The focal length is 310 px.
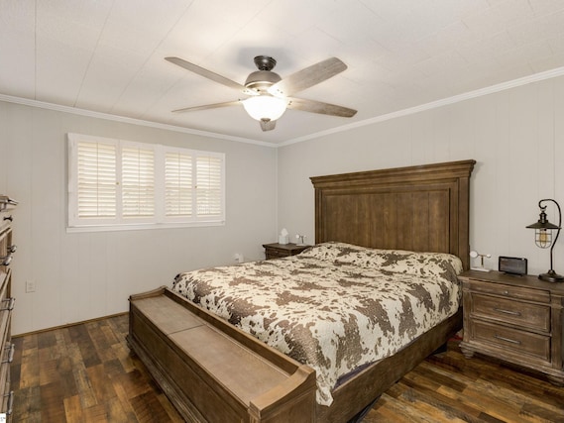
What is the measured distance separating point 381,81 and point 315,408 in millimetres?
2615

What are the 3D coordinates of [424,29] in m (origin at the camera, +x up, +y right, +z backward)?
(1.19, 0.93, -1.97)

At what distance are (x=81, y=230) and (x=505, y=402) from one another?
14.2ft

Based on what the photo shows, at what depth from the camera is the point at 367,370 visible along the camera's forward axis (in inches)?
74.7

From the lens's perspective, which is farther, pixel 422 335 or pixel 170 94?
pixel 170 94

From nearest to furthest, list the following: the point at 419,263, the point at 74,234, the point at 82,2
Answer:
the point at 82,2 < the point at 419,263 < the point at 74,234

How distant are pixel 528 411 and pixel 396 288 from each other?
42.5 inches

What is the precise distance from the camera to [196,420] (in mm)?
1760

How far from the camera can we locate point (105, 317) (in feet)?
12.6

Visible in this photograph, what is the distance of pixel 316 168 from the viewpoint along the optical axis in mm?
4732

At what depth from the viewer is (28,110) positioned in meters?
3.40

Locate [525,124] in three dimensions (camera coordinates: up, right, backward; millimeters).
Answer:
(794, 2223, -2717)

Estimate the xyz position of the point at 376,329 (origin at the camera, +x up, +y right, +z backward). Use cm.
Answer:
(-76, 60, -195)

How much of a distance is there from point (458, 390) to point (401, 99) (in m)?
2.70

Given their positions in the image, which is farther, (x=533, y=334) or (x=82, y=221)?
(x=82, y=221)

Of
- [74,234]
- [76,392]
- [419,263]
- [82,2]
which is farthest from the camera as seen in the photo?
[74,234]

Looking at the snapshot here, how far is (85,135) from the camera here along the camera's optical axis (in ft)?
12.2

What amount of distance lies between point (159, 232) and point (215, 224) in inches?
32.7

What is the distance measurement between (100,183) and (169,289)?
67.0 inches

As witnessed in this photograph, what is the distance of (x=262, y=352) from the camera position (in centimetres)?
178

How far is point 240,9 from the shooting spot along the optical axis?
5.92 ft

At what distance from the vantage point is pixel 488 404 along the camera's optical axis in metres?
2.01

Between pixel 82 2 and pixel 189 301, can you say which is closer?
pixel 82 2
